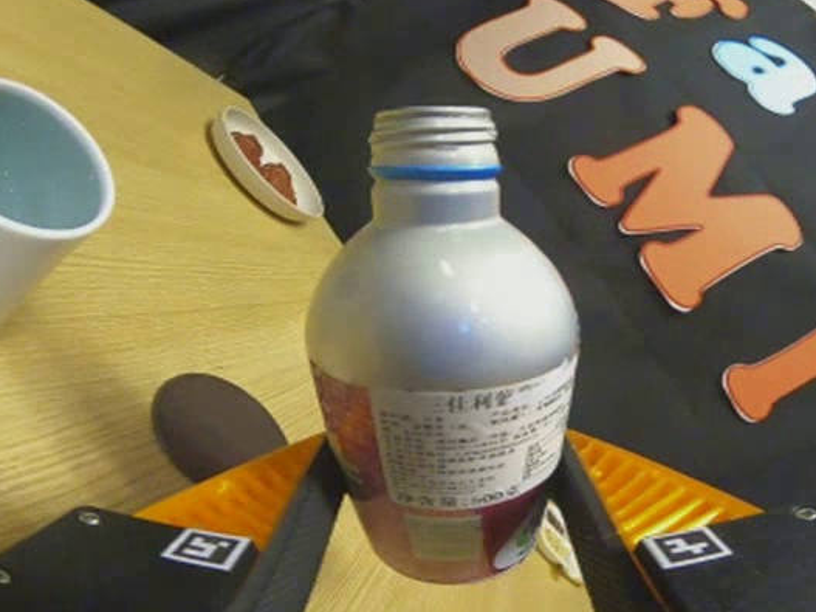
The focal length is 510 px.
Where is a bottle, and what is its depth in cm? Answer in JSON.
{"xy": [443, 350], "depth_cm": 9.6}
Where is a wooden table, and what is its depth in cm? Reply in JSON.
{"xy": [50, 414], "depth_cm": 15.8}
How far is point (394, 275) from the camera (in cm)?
10.1
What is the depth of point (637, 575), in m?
0.071
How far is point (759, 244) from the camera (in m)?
0.764
